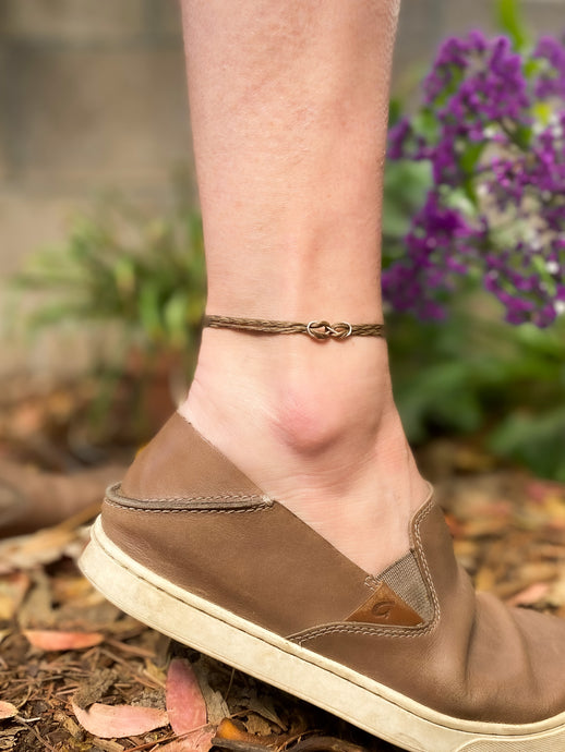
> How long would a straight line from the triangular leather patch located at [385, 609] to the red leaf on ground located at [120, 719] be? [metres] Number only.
0.118
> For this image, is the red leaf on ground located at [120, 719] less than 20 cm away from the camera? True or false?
False
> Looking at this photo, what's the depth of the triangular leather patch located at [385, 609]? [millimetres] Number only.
477
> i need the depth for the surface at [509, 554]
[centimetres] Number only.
67.5
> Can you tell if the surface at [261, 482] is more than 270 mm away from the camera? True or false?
True
